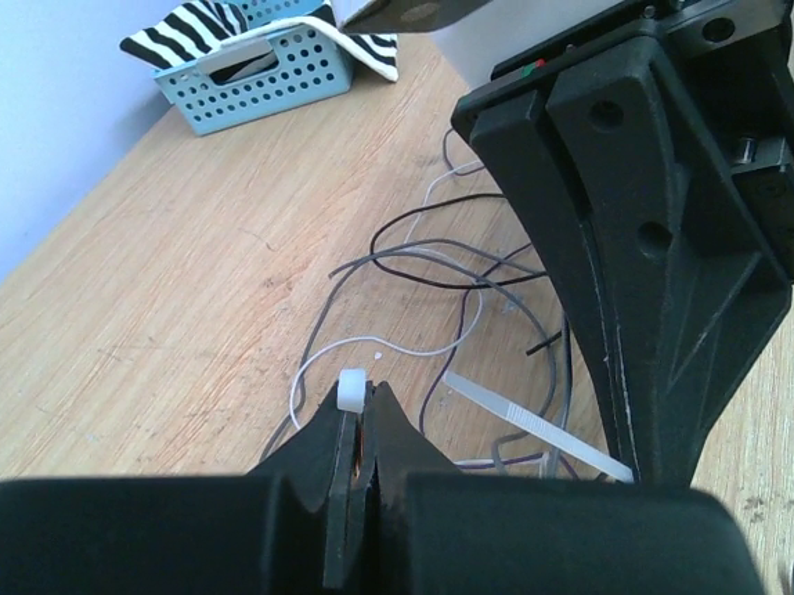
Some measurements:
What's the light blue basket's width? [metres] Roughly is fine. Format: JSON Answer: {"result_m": 0.08}
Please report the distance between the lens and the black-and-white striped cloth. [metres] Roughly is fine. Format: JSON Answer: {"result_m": 0.62}
